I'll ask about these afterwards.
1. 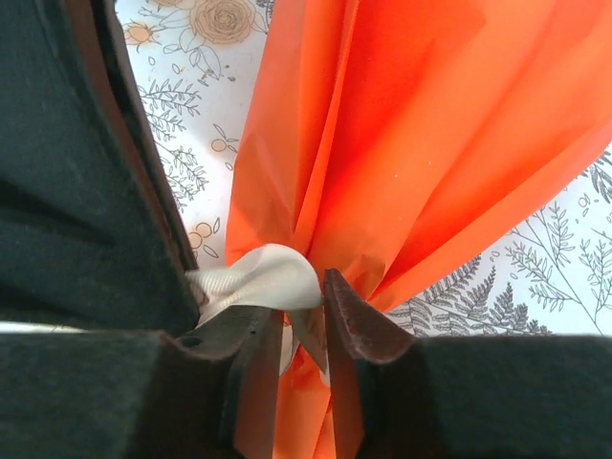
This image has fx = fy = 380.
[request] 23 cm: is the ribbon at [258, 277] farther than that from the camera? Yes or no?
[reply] No
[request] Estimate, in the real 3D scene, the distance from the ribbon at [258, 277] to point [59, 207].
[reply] 5.5 cm
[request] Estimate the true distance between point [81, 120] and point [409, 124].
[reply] 11.7 cm
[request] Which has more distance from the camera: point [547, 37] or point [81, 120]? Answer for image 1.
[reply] Point [547, 37]
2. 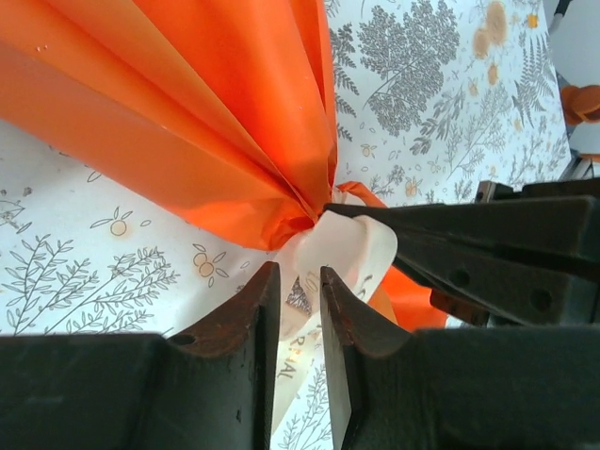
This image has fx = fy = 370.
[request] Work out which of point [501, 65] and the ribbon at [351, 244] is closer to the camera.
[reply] The ribbon at [351, 244]
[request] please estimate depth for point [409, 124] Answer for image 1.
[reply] 14.9 cm
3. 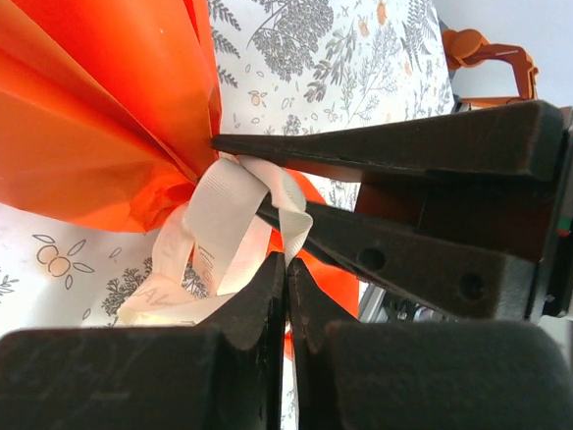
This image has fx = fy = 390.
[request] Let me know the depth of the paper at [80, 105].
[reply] 11.4 cm
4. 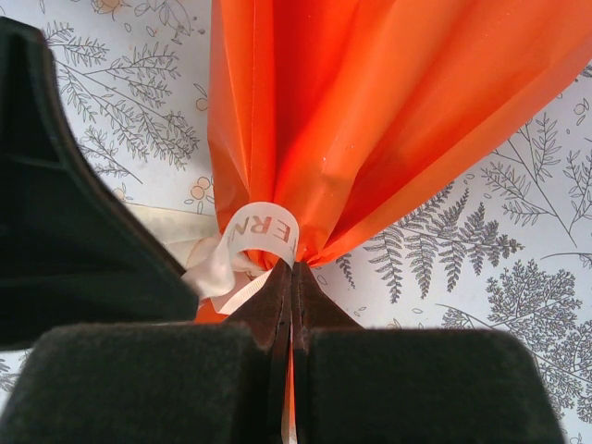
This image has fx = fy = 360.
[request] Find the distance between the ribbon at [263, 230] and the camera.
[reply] 15.2 cm
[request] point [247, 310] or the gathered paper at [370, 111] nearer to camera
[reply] Point [247, 310]
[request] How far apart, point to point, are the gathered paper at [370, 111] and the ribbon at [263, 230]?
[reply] 6.6 cm
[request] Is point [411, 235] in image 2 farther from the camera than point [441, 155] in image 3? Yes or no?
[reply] Yes
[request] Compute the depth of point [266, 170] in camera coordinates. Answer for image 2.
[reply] 17.8 cm
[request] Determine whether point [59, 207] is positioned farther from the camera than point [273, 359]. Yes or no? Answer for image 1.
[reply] No
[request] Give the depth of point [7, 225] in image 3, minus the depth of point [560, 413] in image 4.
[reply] -8.5 cm
